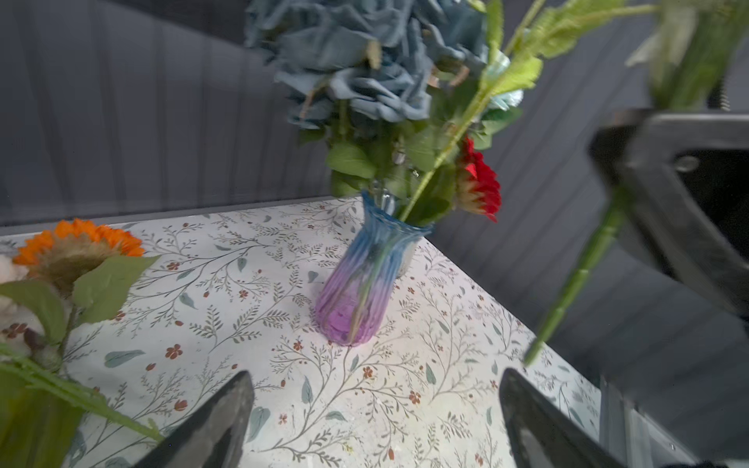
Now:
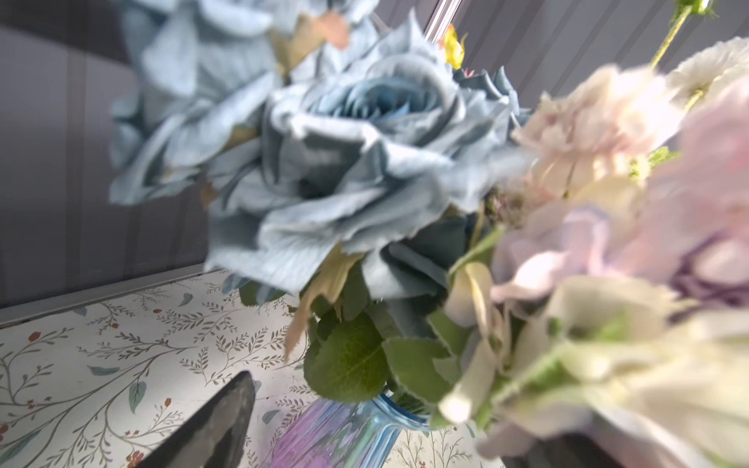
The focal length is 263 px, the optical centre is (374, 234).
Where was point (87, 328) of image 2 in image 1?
[211, 225]
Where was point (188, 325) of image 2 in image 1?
[269, 233]
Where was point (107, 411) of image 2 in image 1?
[227, 268]
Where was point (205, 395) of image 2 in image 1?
[282, 273]
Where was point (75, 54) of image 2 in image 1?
[207, 37]
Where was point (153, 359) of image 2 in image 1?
[249, 248]
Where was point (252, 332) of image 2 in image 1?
[311, 244]
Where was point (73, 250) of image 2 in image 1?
[201, 176]
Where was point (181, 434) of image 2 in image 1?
on the gripper
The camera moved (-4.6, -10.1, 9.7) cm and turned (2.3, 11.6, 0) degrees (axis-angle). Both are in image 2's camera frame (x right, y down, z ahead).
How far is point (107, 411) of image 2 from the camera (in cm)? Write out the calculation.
In image 1: (227, 268)
Lens distortion: small, but non-square pixels can throw off triangulation
Depth ≈ 26.6 cm
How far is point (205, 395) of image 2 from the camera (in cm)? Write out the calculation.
In image 1: (282, 273)
Lens distortion: small, but non-square pixels can throw off triangulation
Depth ≈ 31.6 cm
